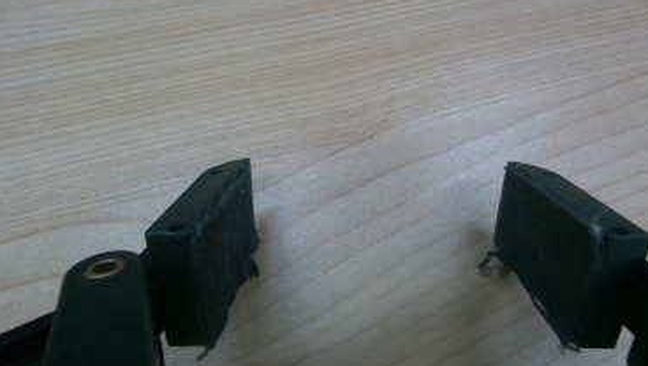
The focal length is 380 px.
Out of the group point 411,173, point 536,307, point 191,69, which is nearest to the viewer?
point 536,307

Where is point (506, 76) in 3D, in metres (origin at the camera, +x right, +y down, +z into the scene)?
(0.064, -0.038, 0.131)

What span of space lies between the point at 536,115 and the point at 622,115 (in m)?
0.029

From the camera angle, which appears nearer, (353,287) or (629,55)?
(353,287)

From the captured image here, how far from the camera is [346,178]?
116mm

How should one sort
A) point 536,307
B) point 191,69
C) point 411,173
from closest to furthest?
point 536,307 → point 411,173 → point 191,69

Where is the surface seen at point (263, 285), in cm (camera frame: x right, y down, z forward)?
(-1.6, 2.7, 10.3)

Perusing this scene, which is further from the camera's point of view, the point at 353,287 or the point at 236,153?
the point at 236,153

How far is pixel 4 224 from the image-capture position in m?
0.114

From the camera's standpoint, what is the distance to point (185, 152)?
0.122 meters

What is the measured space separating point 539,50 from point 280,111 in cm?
9.7

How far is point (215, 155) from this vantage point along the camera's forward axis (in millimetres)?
121

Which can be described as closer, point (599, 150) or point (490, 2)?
point (599, 150)

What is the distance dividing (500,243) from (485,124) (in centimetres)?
4.6

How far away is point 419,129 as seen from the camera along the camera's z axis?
12.2 cm

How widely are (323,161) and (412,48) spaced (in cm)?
5.7

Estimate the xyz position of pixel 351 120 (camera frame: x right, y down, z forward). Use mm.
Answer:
(9, -21, 125)

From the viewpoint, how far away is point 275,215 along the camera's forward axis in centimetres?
11.1

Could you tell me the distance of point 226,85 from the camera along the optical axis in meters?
0.134

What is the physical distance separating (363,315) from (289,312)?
1.9 cm

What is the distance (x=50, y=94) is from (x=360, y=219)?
0.116 meters

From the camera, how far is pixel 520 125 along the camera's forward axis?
12.1cm

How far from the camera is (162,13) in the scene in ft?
0.497
